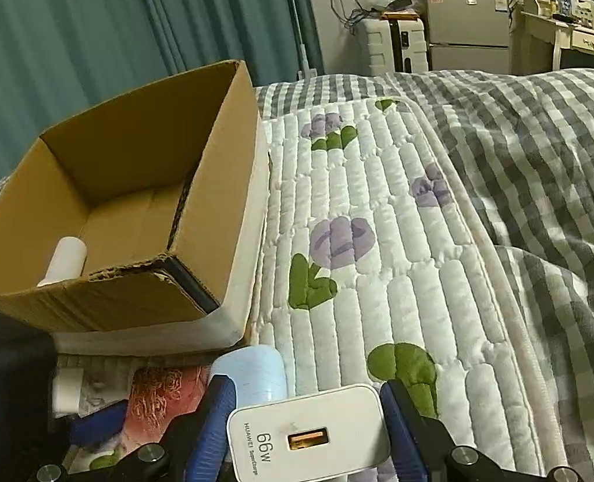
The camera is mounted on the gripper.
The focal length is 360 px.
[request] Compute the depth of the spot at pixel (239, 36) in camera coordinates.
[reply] roughly 73.1 inches
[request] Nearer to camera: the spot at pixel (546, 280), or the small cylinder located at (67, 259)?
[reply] the spot at pixel (546, 280)
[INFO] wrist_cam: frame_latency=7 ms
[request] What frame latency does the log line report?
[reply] The log line reports a frame latency of 7 ms.
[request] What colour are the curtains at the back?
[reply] The curtains are teal green.
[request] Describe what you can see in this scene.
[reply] A gripper is holding a charger above a bed covered with a quilted floral mat and checked bedding. An open box sits on the left with an item inside it, and a few small objects lie in front of it. Curtains, a suitcase and some furniture are visible in the background.
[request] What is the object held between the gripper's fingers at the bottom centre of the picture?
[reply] A USB charger
